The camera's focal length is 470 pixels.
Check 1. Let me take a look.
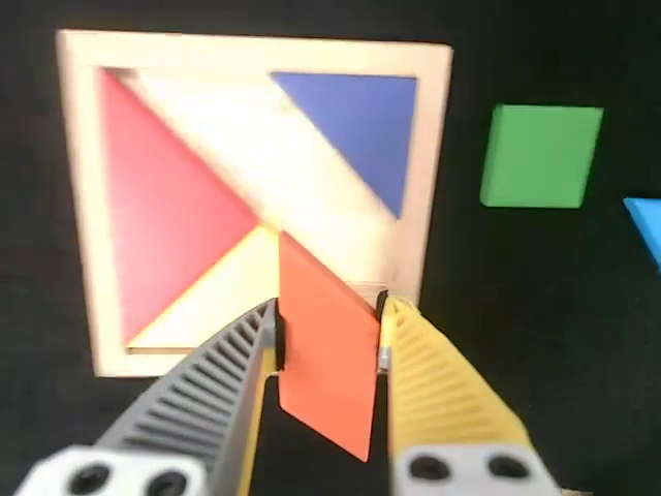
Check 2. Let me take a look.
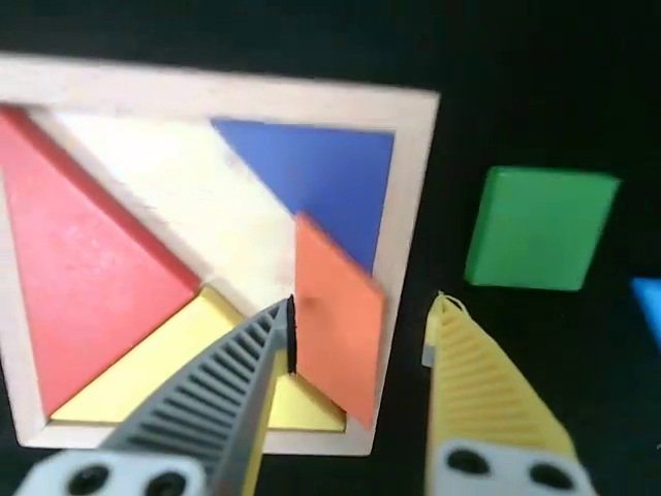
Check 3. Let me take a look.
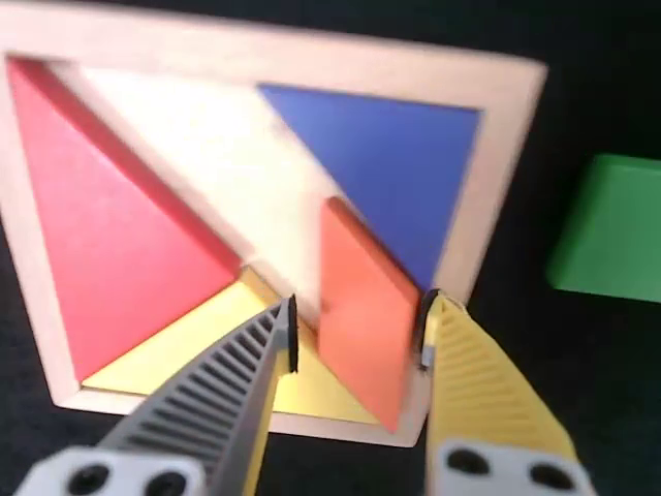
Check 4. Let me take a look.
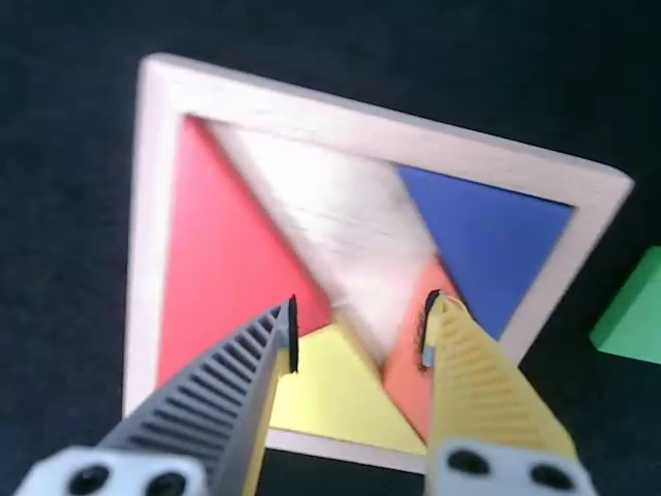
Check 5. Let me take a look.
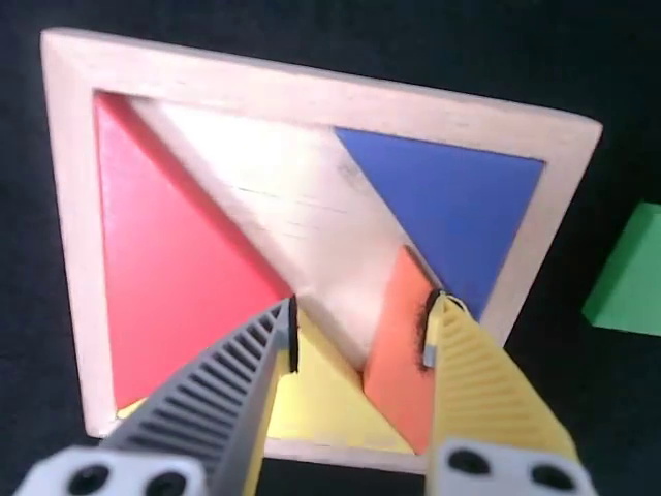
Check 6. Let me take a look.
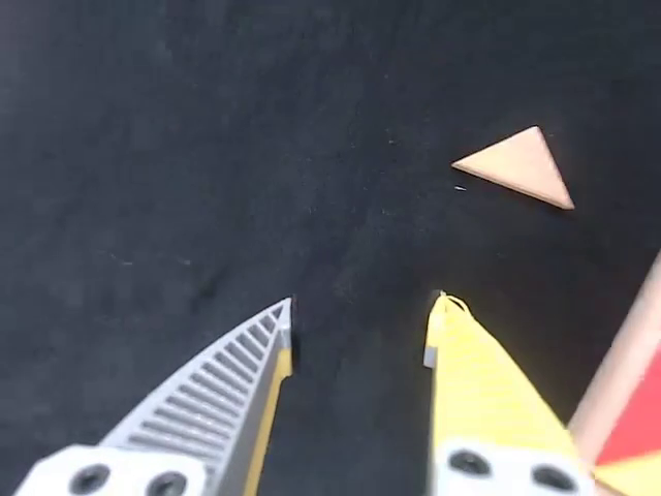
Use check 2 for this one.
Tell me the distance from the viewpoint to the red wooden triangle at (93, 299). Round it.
13 centimetres

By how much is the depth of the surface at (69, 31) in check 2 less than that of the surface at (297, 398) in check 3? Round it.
3 centimetres

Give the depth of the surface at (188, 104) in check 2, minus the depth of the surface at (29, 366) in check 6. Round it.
-7 centimetres

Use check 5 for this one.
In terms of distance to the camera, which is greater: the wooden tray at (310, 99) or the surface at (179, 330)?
The surface at (179, 330)

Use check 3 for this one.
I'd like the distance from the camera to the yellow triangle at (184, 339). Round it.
13 centimetres

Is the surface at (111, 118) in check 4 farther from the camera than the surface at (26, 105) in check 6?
No

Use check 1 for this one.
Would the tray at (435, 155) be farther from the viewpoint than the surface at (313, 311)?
Yes

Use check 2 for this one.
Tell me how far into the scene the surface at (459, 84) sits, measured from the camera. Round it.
12 centimetres

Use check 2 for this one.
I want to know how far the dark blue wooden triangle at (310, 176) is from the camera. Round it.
13 centimetres

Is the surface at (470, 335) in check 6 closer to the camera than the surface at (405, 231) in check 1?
Yes

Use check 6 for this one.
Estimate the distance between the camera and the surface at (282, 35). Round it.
19 centimetres

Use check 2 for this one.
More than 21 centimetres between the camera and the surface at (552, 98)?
No

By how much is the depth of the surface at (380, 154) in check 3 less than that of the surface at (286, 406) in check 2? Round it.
5 centimetres

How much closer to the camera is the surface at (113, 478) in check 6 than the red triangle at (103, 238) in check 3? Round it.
5 centimetres

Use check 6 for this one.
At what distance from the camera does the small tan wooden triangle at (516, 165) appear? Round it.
18 centimetres

